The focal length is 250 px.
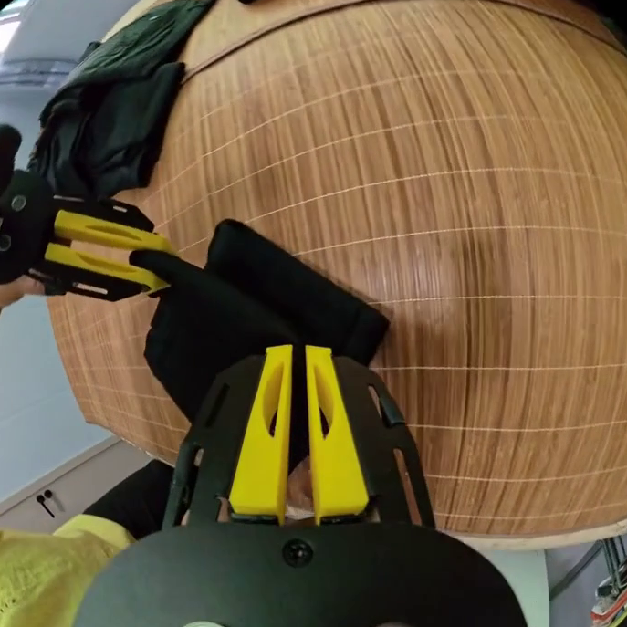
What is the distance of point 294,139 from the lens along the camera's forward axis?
0.869 ft

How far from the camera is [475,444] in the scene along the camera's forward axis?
219mm

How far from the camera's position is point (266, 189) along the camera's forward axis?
0.287 m

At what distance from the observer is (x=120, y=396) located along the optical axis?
519mm

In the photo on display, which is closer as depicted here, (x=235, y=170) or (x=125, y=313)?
(x=235, y=170)

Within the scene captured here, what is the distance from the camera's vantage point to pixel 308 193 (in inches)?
10.57

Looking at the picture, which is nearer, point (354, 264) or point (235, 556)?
point (235, 556)

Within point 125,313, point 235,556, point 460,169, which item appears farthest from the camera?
point 125,313

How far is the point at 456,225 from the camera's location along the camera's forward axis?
0.214 meters

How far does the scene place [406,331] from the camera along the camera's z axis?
244mm

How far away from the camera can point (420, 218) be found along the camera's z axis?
0.227 metres

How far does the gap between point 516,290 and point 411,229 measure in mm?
115

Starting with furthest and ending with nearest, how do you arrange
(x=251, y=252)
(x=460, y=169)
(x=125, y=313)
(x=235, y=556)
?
1. (x=125, y=313)
2. (x=251, y=252)
3. (x=460, y=169)
4. (x=235, y=556)

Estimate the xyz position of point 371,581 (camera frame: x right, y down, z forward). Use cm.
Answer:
(1.3, 5.2, 3.1)

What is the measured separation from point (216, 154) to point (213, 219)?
95mm

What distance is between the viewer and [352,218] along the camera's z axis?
0.254 metres

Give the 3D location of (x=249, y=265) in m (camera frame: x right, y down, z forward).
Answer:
(-0.072, -0.057, 0.286)

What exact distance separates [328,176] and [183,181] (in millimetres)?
231

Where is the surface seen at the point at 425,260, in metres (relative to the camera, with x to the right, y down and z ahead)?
(0.106, -0.053, 0.230)

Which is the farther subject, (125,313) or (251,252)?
(125,313)

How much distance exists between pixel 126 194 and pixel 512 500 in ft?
2.599

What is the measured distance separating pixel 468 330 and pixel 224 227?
29.1cm

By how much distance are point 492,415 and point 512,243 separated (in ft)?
0.563
